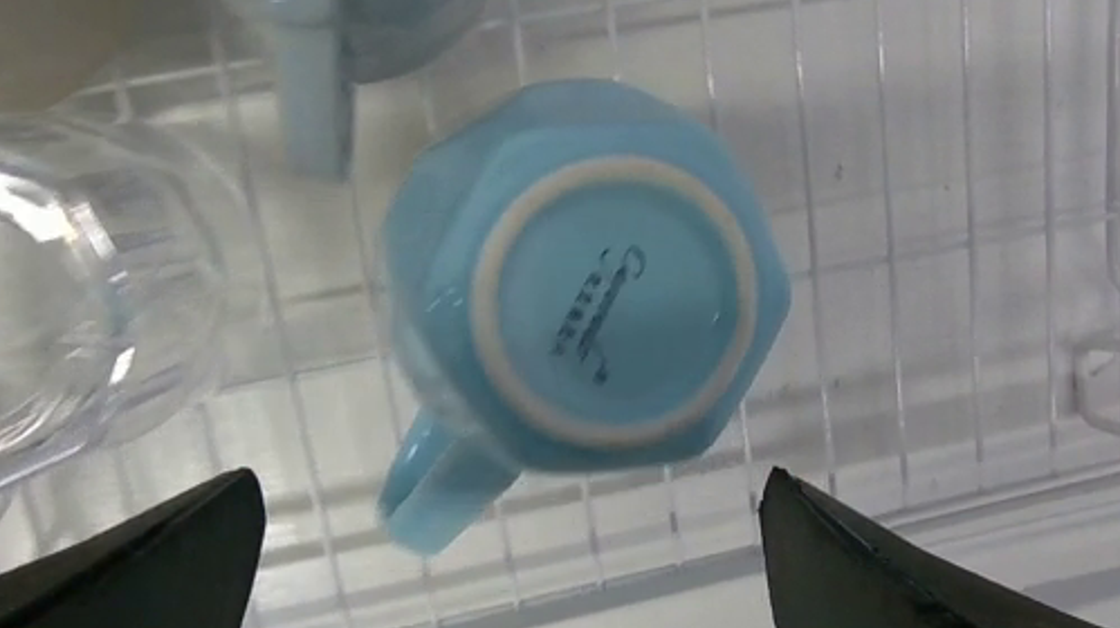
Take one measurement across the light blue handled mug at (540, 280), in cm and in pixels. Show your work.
Physical size ≈ 6.0 cm
Edges: (481, 120), (610, 467)
Size in pixels = √((610 − 481)² + (467 − 120)²) = 370 px
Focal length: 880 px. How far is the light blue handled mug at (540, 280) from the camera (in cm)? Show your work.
Distance from the camera = focal length × physical size / size in pixels = 880 × 6.0 / 370 = 14.3 cm
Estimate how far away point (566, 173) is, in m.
0.13
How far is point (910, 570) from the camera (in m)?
0.10
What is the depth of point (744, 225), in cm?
14.2
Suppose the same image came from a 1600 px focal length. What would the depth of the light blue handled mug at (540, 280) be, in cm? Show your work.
Distance from the camera = focal length × physical size / size in pixels = 1600 × 6.0 / 370 = 25.9 cm
